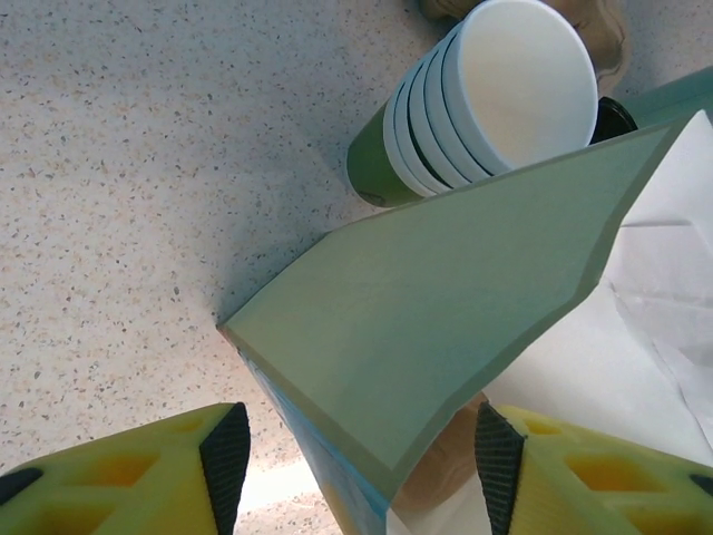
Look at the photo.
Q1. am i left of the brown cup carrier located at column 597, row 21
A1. Yes.

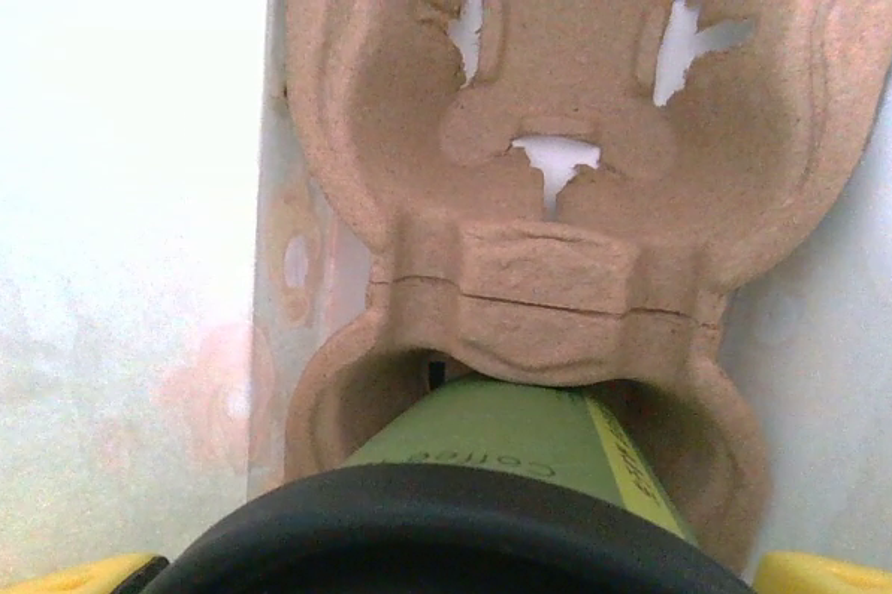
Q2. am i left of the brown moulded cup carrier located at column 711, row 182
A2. Yes.

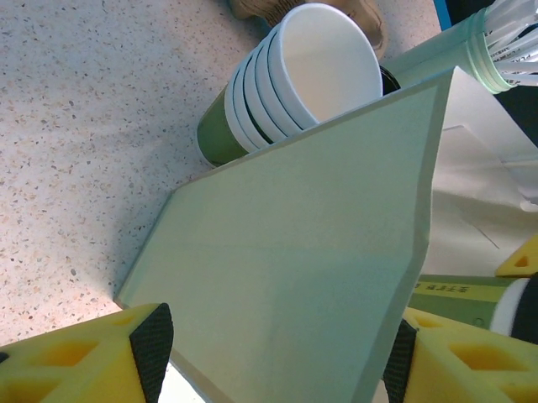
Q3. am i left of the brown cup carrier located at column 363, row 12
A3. Yes.

